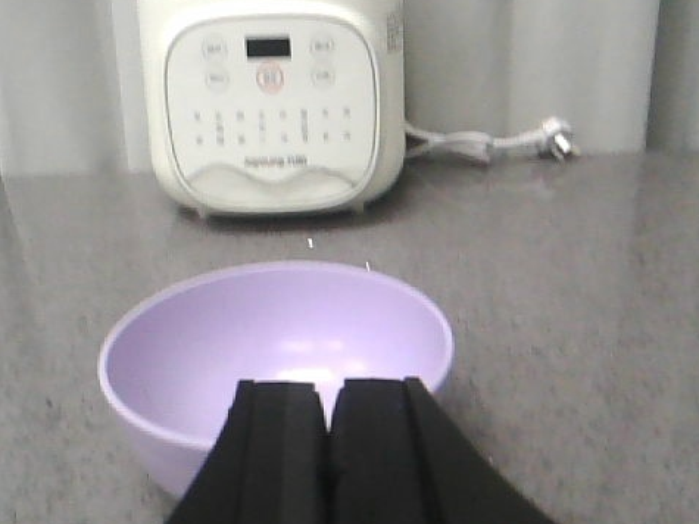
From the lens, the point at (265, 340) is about 13 inches away.
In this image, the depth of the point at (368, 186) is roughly 21 inches.
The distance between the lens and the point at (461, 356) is 15 inches.
